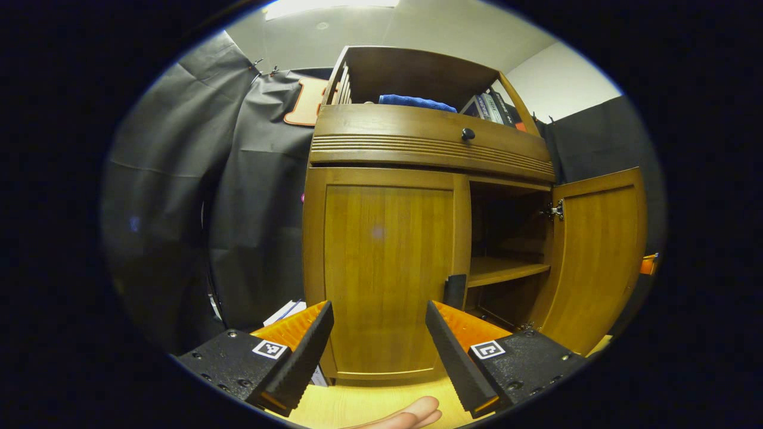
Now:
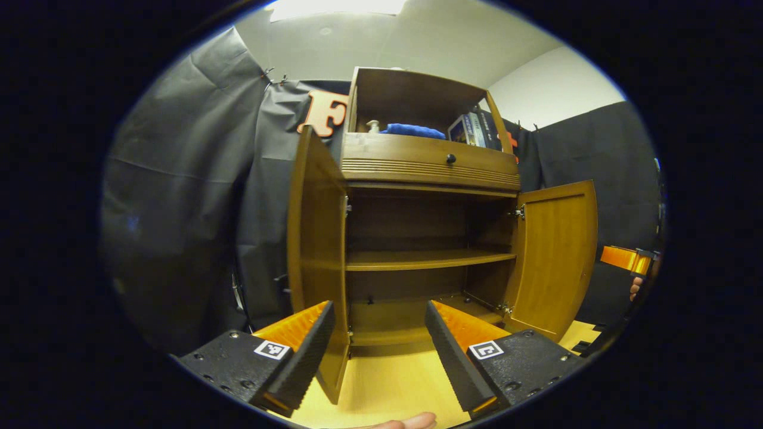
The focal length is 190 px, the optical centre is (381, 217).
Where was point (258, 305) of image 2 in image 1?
[234, 316]
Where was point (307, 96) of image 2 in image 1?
[297, 84]
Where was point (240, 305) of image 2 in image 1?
[218, 314]
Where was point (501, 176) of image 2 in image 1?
[531, 161]
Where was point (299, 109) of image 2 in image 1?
[287, 98]
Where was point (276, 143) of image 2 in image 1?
[258, 134]
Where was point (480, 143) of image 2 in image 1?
[499, 126]
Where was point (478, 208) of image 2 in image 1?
[500, 207]
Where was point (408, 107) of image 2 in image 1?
[410, 91]
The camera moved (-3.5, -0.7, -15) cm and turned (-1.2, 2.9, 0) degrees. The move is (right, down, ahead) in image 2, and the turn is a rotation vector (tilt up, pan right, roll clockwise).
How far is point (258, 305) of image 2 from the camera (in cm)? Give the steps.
Same point in image 1: (234, 316)
Lens distortion: too large to triangulate
Depth by eye ≈ 55.0 cm
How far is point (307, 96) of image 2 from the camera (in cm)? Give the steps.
Same point in image 1: (297, 84)
Lens distortion: too large to triangulate
Depth by eye ≈ 68.4 cm
